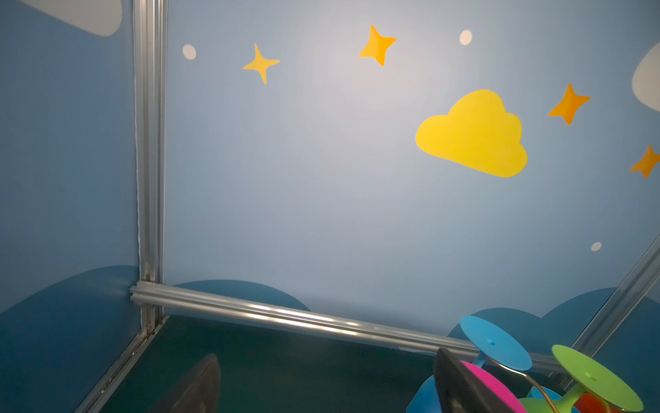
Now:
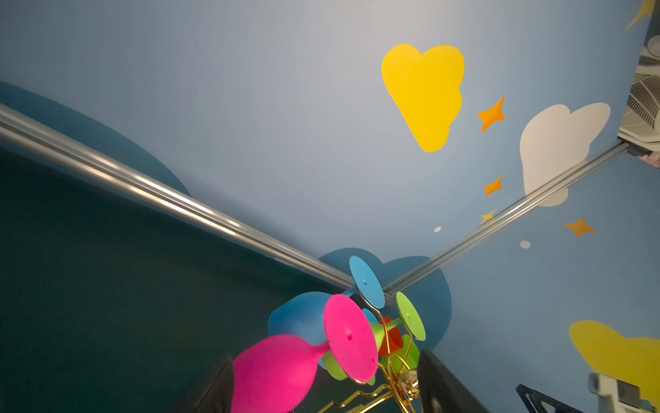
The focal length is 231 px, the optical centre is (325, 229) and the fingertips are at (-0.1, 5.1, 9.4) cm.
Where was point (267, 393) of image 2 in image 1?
out of view
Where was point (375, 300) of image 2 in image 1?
[517, 362]
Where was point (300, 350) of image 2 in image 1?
out of view
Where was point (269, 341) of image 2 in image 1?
out of view
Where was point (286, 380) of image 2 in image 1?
out of view
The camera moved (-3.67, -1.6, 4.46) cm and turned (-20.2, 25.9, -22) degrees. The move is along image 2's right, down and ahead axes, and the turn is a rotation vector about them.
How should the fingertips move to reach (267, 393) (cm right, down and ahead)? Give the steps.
Match in image 1: out of view, so can't triangulate
Depth ≈ 23.2 cm
Right of the camera ≈ -5.8 cm
Down from the camera ≈ 15.2 cm
Offset = (right, down, depth) - fingertips = (-5.8, 15.2, 23.2) - (-0.1, 5.1, 9.4) = (-5.7, 10.1, 13.8) cm
Between the fingers? no
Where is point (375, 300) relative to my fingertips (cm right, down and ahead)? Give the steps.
Match in image 1: (517, 362)
Lens distortion: small, but non-square pixels can throw off triangulation
Depth ≈ 30.5 cm
Right of the camera ≈ 6.7 cm
Down from the camera ≈ 8.7 cm
Offset = (right, down, depth) - fingertips = (6.7, 8.7, 30.5) - (-0.1, 5.1, 9.4) = (6.8, 3.6, 21.1) cm
Between the fingers? no
